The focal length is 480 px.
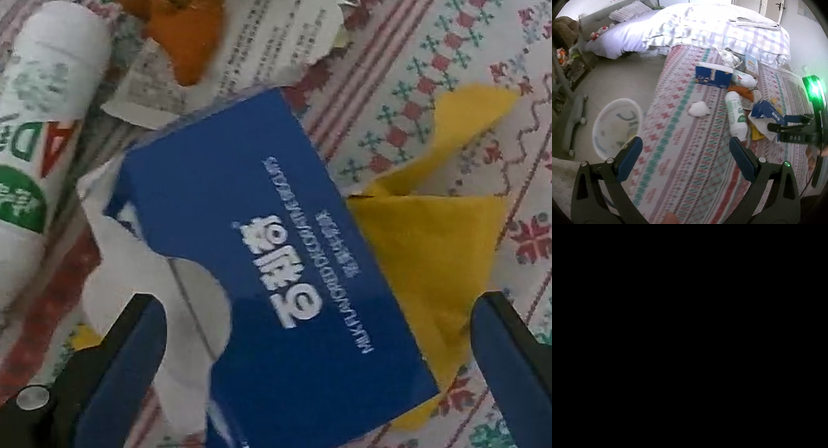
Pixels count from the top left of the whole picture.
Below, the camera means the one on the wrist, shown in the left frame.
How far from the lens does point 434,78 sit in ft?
0.507

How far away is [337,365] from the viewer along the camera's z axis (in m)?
0.106

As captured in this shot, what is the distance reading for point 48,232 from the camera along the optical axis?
0.502ft

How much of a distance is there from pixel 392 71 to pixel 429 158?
4.3 centimetres

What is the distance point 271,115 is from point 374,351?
0.213 ft

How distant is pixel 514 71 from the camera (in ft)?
0.496

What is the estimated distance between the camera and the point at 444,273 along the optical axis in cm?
12.6

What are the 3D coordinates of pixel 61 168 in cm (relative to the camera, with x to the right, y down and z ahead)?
(-7.3, -1.7, 15.1)

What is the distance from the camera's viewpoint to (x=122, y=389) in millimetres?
89

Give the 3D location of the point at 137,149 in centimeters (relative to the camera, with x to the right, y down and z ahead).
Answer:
(-3.8, -1.9, 12.6)

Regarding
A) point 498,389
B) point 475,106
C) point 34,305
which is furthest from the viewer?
point 34,305

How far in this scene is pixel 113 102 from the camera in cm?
16.5

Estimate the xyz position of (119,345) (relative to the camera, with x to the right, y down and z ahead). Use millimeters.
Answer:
(-32, 25, 92)

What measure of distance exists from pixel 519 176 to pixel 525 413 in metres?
0.091

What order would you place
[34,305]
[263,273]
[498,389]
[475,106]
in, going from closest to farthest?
[498,389] → [263,273] → [475,106] → [34,305]

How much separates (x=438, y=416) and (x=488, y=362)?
1.84 inches

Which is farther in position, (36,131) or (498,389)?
(36,131)

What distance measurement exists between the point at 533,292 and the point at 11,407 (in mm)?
144

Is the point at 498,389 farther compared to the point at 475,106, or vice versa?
the point at 475,106

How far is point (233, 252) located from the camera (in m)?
0.114

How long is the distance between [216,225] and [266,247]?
0.013 meters

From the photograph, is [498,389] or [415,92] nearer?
[498,389]

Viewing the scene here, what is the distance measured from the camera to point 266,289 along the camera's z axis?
0.111m
